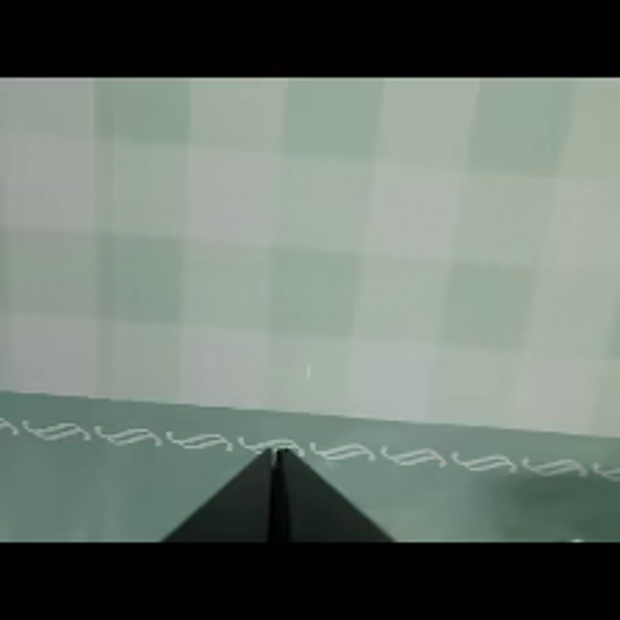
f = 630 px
How far from the surface at 272,153 is the surface at 386,380?
12.4 cm
What depth does the camera see the surface at 358,388 at?
32.1 cm
Kindly provide the distance between the surface at 211,264 and the surface at 358,388.
9.7 cm
farther from camera: the surface at 300,524 or the surface at 89,231?
the surface at 89,231
Does the surface at 272,153 sit beyond the 60 cm mark from the camera?
nope
Need depth of the surface at 530,358 from the camera.
31.6 cm
How far does the camera sit from the surface at 386,380?
32.0 cm
Say the depth of the surface at 211,264.
30.4 cm
